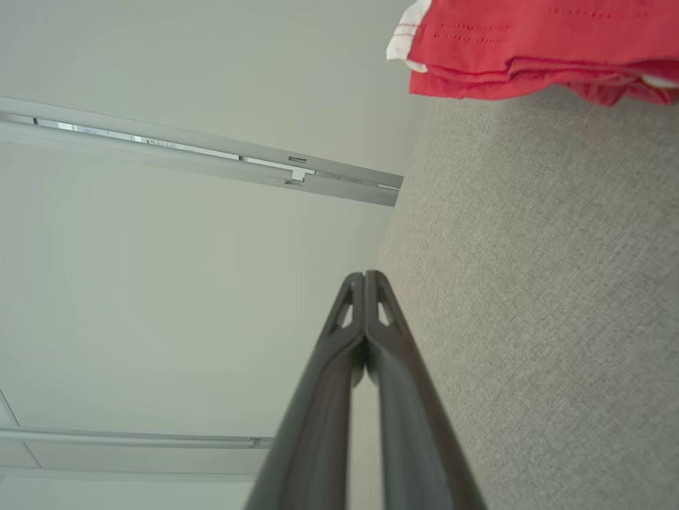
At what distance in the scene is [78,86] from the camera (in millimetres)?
553

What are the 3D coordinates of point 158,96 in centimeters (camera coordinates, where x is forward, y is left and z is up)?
(57.1, 29.5, 25.9)

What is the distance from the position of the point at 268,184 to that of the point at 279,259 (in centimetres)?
16.5

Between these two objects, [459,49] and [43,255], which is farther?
[43,255]

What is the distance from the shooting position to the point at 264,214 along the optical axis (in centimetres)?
69.0

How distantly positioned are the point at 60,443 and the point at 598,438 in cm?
129.5

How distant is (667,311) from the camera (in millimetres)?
117

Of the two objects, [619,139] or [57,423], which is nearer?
[619,139]

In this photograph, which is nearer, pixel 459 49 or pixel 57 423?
pixel 459 49

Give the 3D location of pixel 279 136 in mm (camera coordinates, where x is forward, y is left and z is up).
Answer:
(617, 105, 210)

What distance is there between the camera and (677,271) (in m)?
0.115

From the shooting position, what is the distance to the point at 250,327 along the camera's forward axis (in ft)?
2.711

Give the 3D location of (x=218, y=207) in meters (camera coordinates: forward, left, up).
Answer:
(0.675, 0.231, 0.092)

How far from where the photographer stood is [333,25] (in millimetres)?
535

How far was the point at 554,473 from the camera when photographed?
0.151 m

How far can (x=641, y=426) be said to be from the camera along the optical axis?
0.393ft

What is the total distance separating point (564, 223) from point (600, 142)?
4.0cm

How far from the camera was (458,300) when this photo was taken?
0.802 ft

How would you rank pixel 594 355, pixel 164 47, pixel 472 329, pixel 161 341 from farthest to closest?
1. pixel 161 341
2. pixel 164 47
3. pixel 472 329
4. pixel 594 355

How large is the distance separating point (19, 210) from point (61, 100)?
23.4 cm

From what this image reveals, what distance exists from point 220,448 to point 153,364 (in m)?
0.378

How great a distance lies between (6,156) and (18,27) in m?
0.216

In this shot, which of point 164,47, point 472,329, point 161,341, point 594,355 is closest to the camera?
point 594,355
